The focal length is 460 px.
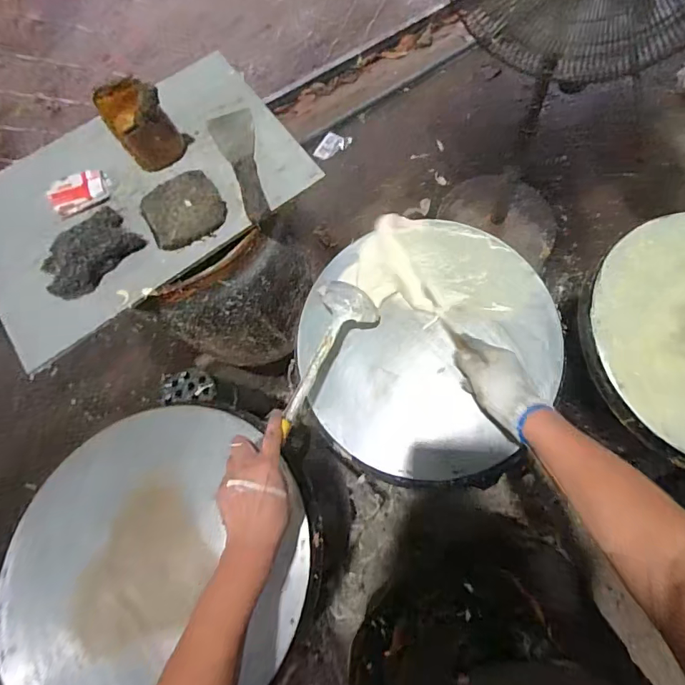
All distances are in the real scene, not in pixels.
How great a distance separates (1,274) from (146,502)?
14.80 inches

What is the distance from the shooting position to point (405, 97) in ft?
5.84

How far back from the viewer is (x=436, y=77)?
1763 mm

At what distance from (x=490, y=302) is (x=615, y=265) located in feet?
0.68

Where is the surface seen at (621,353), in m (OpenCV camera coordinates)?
(0.406, 0.015, 0.615)

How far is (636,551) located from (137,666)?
0.59 meters

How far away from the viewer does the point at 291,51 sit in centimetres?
202.0

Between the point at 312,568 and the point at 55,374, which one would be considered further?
the point at 55,374

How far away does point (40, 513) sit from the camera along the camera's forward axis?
27.64 inches

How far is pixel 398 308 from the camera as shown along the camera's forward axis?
0.69 meters

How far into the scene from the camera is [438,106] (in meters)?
1.74

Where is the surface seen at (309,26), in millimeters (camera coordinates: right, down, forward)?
(-149, -1483, 1979)

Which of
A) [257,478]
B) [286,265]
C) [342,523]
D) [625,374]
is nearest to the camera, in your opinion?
[257,478]

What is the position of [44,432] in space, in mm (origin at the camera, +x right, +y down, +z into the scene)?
(-923, 262, 1660)

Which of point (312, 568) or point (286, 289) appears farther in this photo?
point (286, 289)

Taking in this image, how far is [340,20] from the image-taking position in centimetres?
192.3

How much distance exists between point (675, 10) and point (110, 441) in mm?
1148

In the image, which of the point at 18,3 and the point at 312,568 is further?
the point at 18,3

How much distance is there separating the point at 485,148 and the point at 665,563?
65.97 inches

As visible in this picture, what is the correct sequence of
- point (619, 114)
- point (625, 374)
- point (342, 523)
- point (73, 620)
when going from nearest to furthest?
1. point (625, 374)
2. point (73, 620)
3. point (342, 523)
4. point (619, 114)

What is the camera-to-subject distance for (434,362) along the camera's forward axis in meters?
0.67

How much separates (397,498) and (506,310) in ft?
2.97

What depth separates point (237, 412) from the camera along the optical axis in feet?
2.39
